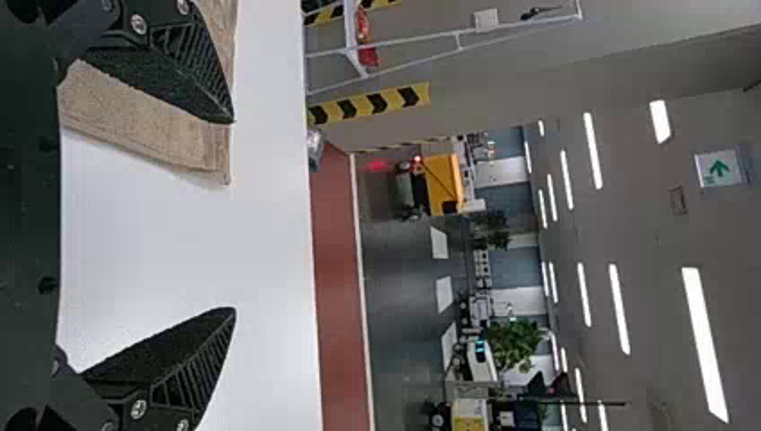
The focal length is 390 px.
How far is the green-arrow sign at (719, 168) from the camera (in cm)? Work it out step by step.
Physical size: about 23.6 cm
Edge pixels: (717, 150), (722, 186)
Size in pixels = sqrt((722 - 717)^2 + (186 - 150)^2) = 36 px
Distance from the camera = focal length * physical size / size in pixels = 390 * 23.6 / 36 = 255.7 cm
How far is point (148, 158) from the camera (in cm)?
32.2
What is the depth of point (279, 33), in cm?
56.5
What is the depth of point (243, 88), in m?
0.463
